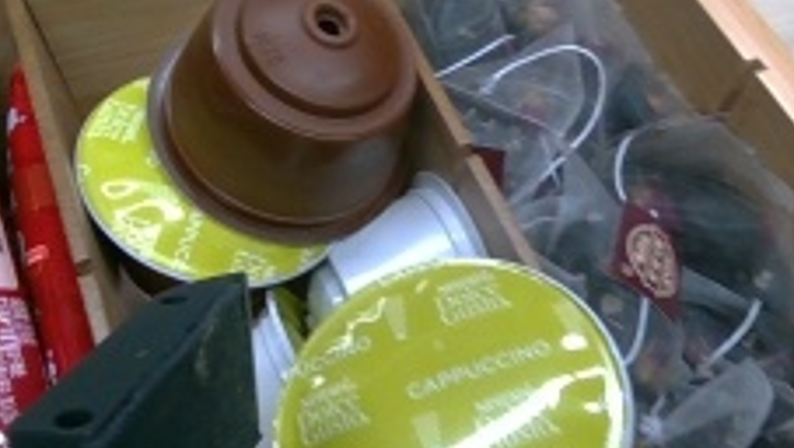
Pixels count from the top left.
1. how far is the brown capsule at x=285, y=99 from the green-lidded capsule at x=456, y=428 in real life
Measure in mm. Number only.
63
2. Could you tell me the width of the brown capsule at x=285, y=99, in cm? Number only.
4.8
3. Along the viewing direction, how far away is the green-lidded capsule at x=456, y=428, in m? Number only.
0.110
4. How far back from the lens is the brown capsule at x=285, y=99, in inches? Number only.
5.1
